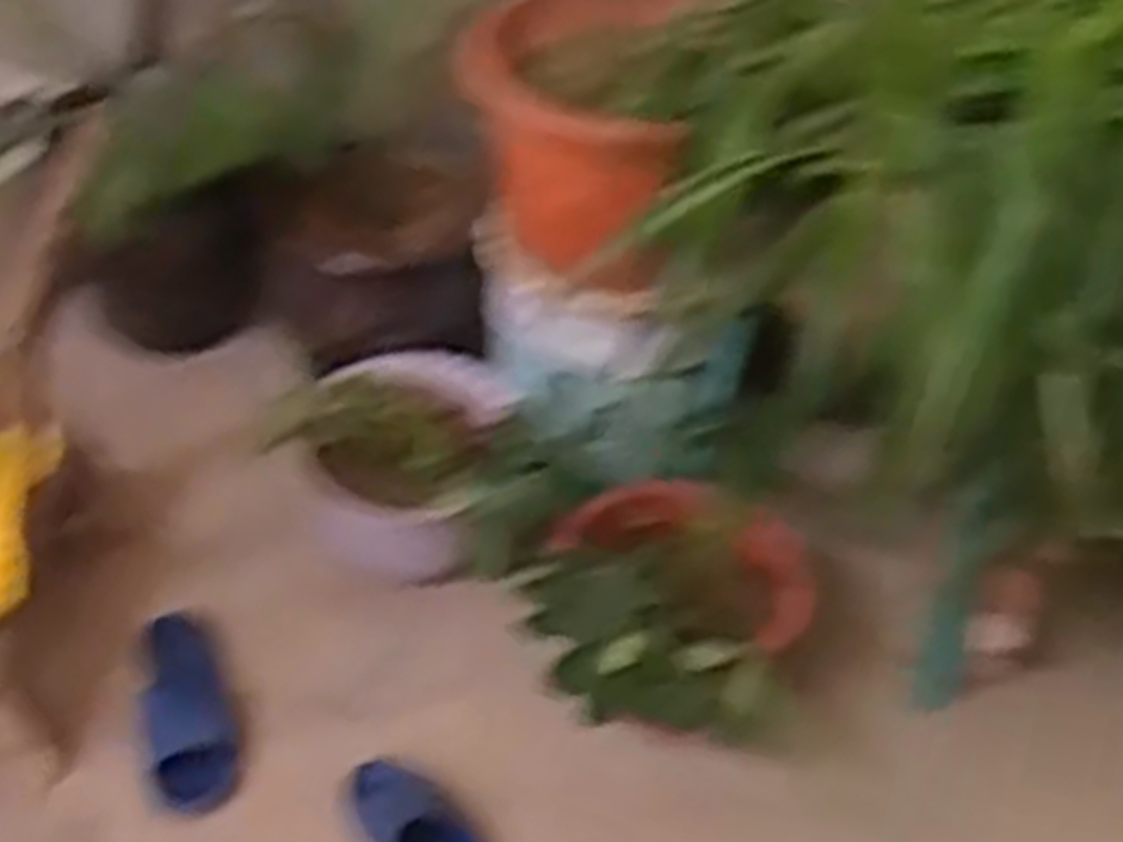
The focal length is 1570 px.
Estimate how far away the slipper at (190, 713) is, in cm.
162.1
